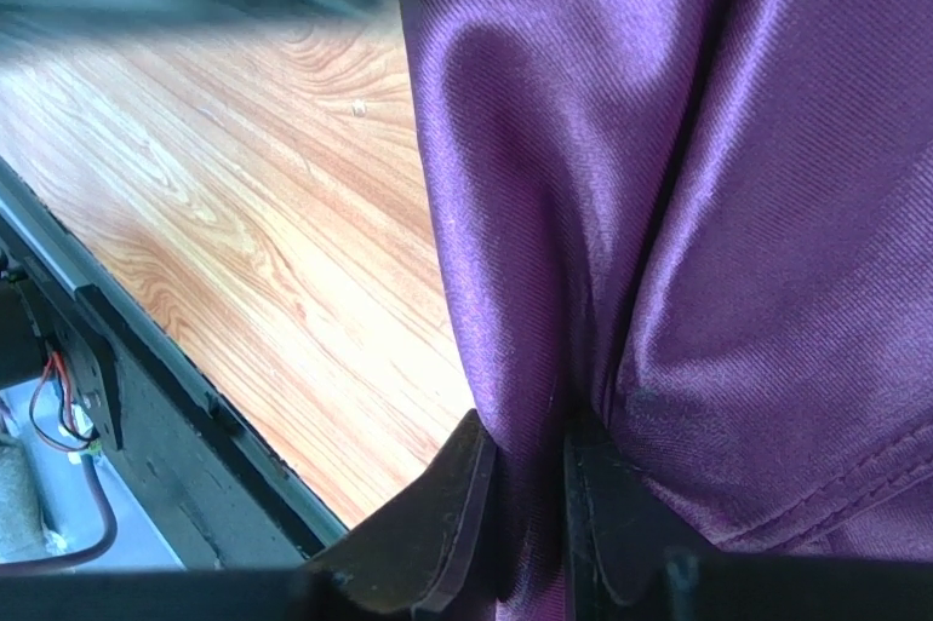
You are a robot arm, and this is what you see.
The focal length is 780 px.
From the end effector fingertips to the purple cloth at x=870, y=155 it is 79 millimetres.
